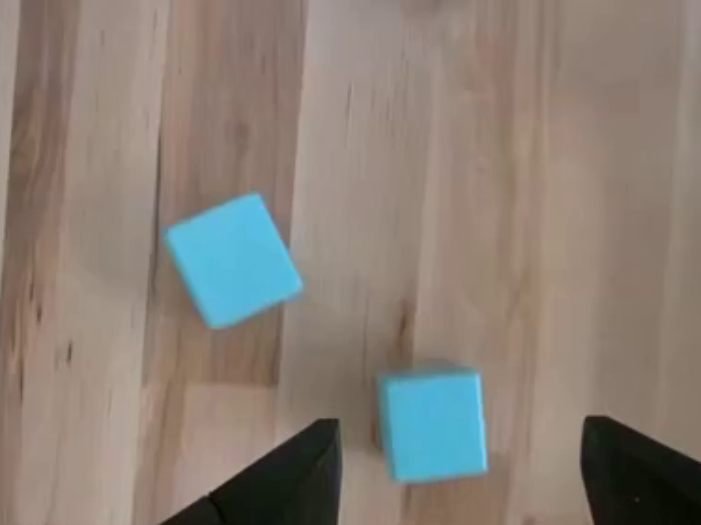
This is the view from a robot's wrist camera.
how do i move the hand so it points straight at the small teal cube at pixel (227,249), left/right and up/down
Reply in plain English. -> You'd go 6 cm left and 2 cm up.
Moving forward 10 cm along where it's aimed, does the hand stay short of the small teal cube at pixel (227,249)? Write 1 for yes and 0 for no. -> 0
